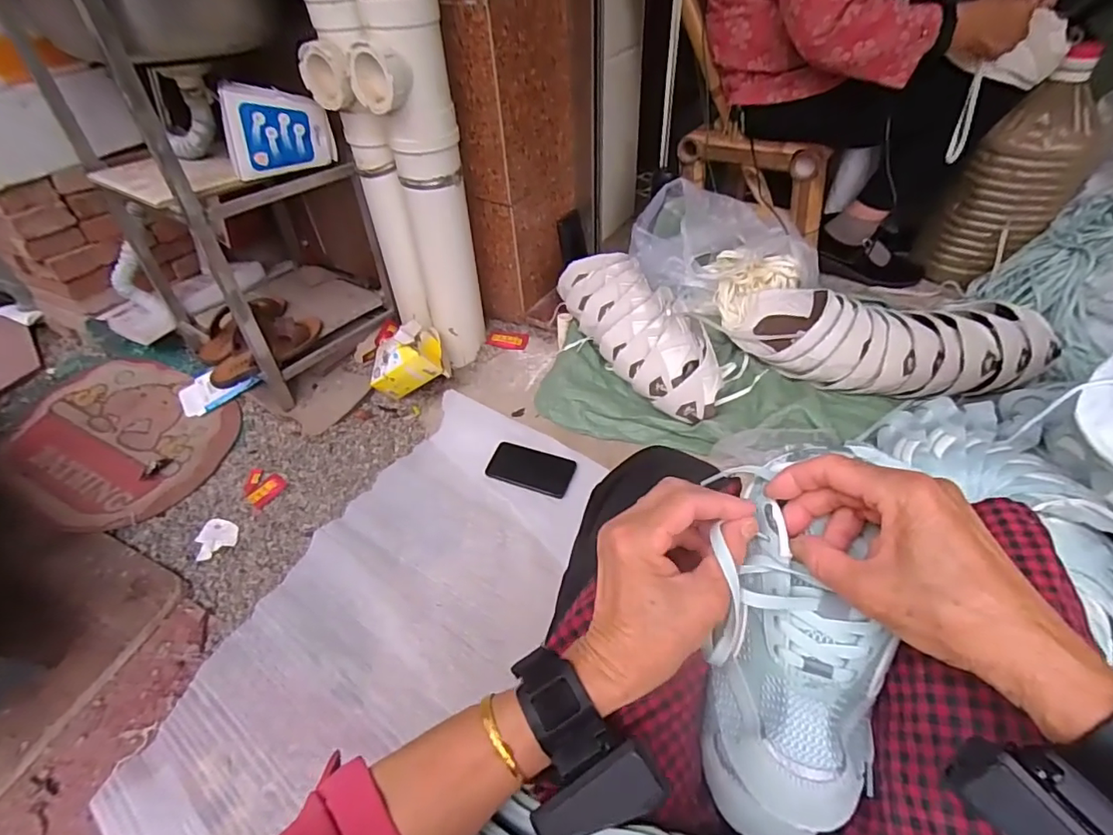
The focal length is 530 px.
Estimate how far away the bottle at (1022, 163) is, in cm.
102.4
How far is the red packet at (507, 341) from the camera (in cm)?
117.1
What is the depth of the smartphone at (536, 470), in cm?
96.3
